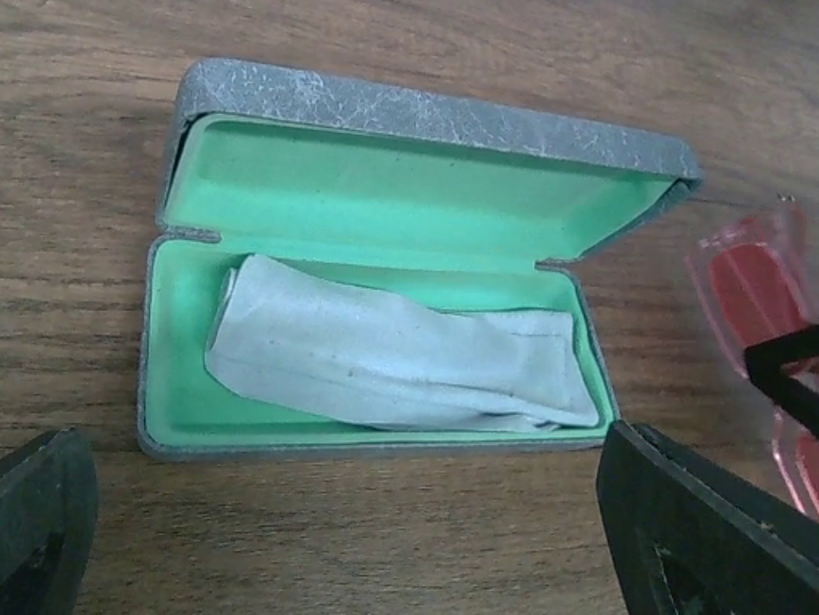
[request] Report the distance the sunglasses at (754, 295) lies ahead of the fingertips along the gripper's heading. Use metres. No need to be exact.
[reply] 0.15 m.
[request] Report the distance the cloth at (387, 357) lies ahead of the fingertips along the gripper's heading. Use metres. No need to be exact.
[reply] 0.10 m.
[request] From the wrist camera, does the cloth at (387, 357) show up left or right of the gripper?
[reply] Right.
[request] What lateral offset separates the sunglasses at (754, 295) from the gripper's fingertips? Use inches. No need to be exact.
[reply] Right by 7 in.
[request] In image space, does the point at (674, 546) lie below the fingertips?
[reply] Yes.
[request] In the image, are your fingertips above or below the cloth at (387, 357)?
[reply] Below.
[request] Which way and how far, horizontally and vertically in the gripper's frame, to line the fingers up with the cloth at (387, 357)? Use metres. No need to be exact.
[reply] Right by 0.01 m and down by 0.05 m.
